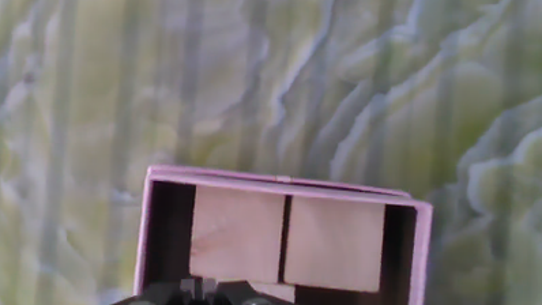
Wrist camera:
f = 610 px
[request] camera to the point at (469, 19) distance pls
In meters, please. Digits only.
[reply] 0.39
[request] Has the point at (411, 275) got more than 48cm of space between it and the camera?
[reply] no
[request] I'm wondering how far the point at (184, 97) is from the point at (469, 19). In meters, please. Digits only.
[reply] 0.18
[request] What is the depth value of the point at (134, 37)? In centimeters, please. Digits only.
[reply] 38
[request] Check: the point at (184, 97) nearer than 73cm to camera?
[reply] yes
